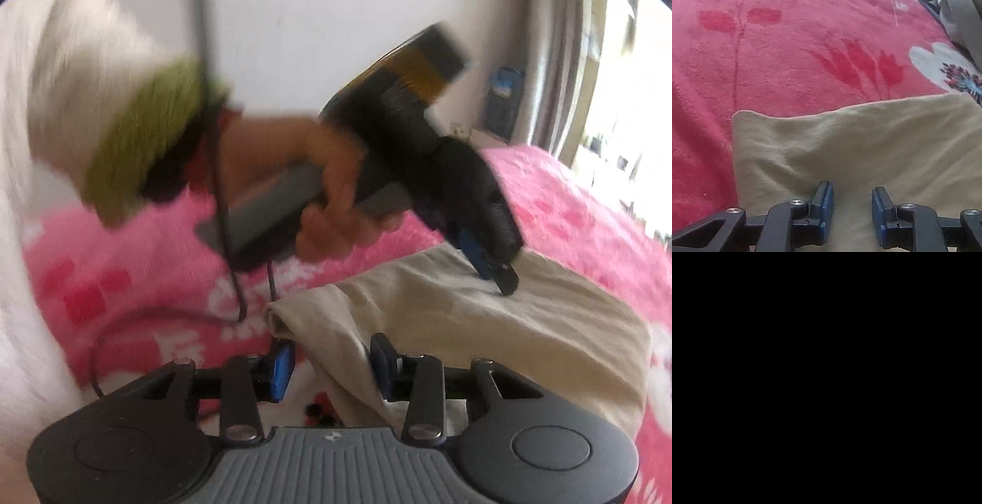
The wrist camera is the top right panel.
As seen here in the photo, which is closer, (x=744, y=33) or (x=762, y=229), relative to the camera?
(x=762, y=229)

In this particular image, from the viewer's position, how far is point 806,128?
0.170 m

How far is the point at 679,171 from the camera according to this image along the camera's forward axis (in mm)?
157

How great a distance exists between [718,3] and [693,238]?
0.293m

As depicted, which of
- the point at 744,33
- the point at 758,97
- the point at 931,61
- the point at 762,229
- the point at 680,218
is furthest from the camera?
the point at 931,61

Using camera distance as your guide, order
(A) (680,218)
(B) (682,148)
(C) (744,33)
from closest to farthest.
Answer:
(A) (680,218), (B) (682,148), (C) (744,33)

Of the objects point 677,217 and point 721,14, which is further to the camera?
point 721,14

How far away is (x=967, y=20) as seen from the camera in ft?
1.631

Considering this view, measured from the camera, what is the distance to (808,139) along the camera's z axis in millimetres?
164

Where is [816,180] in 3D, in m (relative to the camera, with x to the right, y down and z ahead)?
(-0.006, 0.029, 0.155)

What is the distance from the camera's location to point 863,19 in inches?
16.28

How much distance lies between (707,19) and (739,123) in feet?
0.542

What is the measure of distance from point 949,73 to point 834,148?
0.312m

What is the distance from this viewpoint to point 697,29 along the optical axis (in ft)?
0.834

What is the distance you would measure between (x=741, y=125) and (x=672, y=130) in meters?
0.052

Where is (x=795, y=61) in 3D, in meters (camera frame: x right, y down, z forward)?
(-0.031, -0.063, 0.278)

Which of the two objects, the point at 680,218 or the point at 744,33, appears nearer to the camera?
the point at 680,218

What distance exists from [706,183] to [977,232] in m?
0.144

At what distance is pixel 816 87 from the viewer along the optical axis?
260 millimetres

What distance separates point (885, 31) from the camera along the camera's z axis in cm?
41.3

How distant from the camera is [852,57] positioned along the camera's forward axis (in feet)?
1.052

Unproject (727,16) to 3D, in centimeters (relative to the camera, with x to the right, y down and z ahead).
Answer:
(-11.1, -11.8, 28.7)

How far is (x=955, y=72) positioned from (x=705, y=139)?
0.376m
